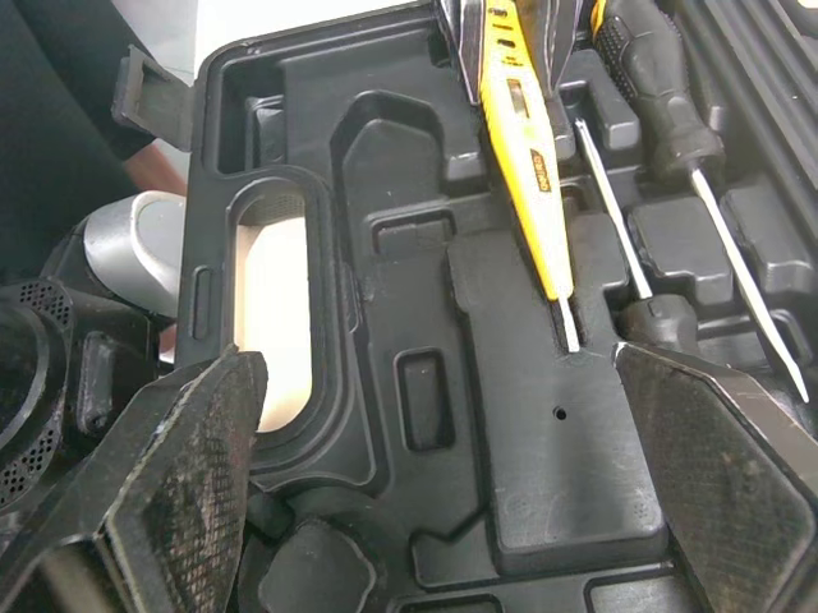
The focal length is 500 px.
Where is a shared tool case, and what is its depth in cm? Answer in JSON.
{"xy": [458, 471], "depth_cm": 13.5}
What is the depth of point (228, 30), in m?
0.240
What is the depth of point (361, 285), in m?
0.161
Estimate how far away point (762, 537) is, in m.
0.060
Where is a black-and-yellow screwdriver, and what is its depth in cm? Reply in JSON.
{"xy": [637, 41], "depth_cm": 16.9}
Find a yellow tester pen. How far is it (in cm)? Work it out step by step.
Location: (520, 134)
Opposite edges: (506, 182), (556, 169)
Span in pixels = √((556 - 506)² + (182 - 169)²) = 52 px
Physical span ≈ 1.5 cm
Depth = focal length · physical span / span in pixels = 500 · 1.5 / 52 = 14.4 cm
